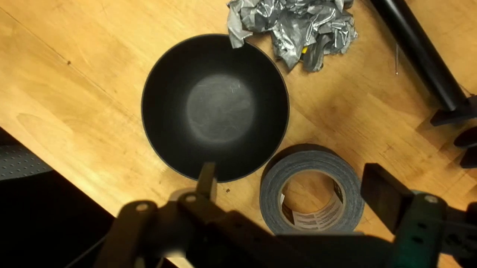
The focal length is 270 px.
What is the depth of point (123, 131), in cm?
40.1
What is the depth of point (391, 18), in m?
0.30
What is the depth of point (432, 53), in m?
0.30
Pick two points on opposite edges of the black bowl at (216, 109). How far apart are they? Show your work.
Physical size ≈ 16.9 cm
Edges: (145, 83), (284, 134)
Size in the image = √((284 - 145)² + (134 - 83)²) = 148 px
